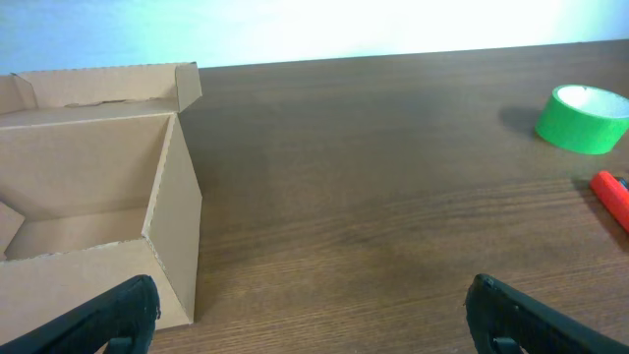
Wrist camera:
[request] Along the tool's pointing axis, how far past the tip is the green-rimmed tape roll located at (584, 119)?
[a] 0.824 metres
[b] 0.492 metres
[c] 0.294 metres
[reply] c
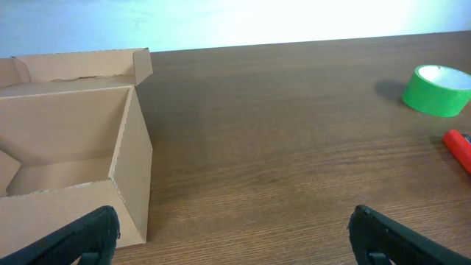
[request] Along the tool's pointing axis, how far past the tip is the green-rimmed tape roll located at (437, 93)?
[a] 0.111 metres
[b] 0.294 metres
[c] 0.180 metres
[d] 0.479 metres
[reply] b
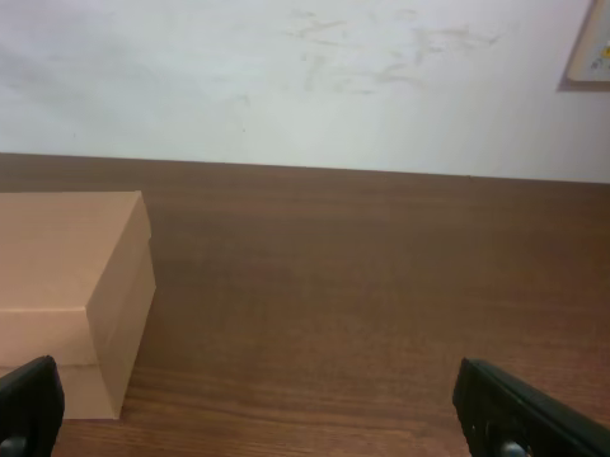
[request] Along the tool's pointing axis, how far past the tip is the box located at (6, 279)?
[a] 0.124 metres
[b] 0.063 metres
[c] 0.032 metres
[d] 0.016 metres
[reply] a
